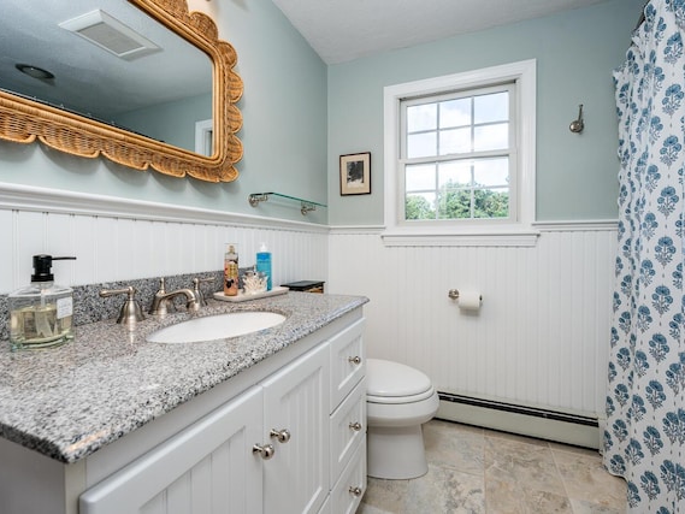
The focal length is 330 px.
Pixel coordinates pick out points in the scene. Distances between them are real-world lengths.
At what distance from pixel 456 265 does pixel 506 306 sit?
1.14 ft

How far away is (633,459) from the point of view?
114cm

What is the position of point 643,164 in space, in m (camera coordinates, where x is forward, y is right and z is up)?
(1.22, 1.17, 0.36)

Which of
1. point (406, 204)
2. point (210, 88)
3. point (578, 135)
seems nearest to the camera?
point (210, 88)

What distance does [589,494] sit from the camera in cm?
134

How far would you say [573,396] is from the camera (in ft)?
5.49

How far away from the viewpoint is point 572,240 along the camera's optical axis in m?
1.66

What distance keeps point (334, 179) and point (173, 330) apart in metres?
1.53

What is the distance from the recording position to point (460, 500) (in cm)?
134

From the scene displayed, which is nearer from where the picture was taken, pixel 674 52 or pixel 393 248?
pixel 674 52

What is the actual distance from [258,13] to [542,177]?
5.41ft

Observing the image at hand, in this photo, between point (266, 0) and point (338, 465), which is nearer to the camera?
point (338, 465)

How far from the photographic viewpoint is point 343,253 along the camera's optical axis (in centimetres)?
223

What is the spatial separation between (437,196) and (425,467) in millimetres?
1470

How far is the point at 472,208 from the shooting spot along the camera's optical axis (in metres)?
1.95

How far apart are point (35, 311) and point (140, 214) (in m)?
0.44

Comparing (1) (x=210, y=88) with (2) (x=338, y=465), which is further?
(1) (x=210, y=88)

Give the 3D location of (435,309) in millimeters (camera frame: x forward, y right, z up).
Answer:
(1963, 563, -319)

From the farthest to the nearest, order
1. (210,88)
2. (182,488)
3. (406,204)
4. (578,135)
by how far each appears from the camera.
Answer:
(406,204)
(578,135)
(210,88)
(182,488)

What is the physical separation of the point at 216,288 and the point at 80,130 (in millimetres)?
656

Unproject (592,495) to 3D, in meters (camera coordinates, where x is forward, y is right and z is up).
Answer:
(1.34, 1.06, -1.00)

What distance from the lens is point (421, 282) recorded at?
6.54 feet

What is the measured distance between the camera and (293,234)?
73.7 inches
